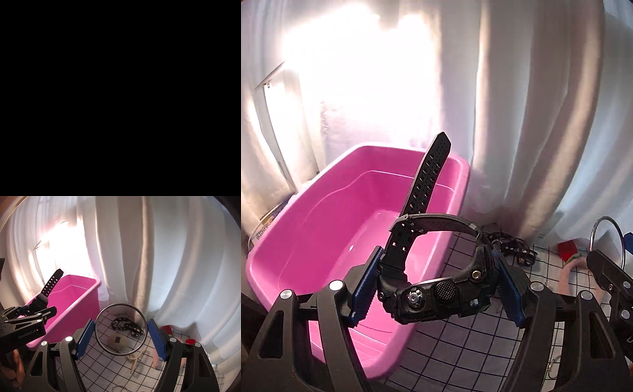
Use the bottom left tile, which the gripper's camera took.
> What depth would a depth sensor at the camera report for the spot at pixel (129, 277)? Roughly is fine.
306 millimeters.
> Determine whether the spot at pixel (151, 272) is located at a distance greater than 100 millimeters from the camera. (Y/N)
Y.
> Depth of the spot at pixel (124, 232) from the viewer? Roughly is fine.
213 millimeters.
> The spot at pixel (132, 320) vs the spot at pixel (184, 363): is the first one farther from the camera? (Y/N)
Y.
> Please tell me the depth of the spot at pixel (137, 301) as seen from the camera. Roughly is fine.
316 millimeters.
